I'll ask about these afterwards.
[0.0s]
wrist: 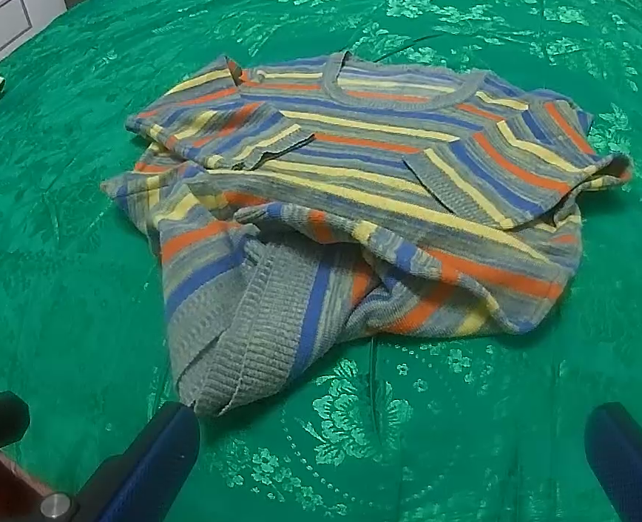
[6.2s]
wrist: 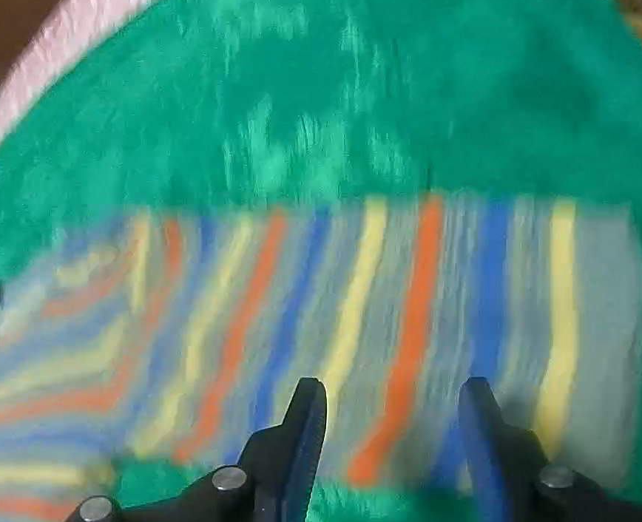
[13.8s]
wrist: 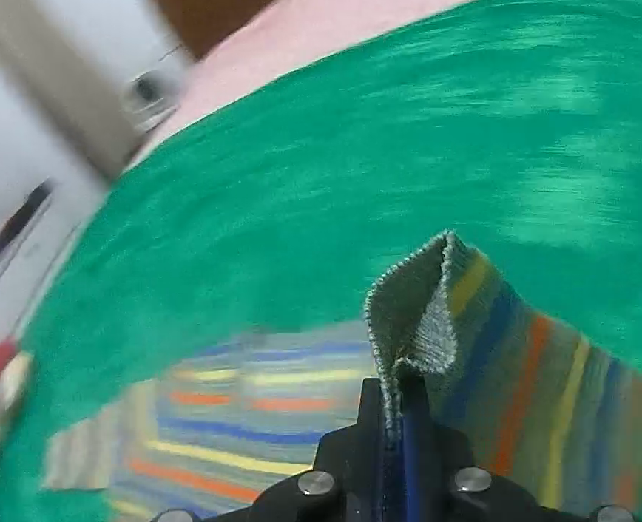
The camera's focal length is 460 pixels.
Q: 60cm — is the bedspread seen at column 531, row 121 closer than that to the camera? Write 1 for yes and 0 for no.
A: 1
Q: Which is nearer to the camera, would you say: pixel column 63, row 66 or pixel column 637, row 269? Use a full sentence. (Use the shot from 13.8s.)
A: Depth-wise, of pixel column 63, row 66 and pixel column 637, row 269, the nearer is pixel column 637, row 269.
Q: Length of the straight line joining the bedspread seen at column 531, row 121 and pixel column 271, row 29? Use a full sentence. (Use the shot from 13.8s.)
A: Taking depth into account, the bedspread seen at column 531, row 121 and pixel column 271, row 29 are 135.3cm apart.
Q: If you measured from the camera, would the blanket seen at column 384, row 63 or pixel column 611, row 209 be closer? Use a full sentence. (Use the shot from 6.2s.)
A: Comparing the blanket seen at column 384, row 63 with pixel column 611, row 209, the nearer to the camera is pixel column 611, row 209.
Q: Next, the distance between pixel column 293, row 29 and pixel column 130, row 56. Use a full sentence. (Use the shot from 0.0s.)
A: The real-world distance between pixel column 293, row 29 and pixel column 130, row 56 is approximately 26.5cm.
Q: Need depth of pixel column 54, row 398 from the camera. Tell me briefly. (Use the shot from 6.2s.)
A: Pixel column 54, row 398 lies at roughly 27.6cm from the camera.
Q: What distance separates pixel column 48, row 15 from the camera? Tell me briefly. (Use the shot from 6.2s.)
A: Pixel column 48, row 15 appears at a camera distance of 140.6cm.
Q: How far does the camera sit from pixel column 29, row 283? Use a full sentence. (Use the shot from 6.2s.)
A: The range from the camera to pixel column 29, row 283 is 39.7cm.
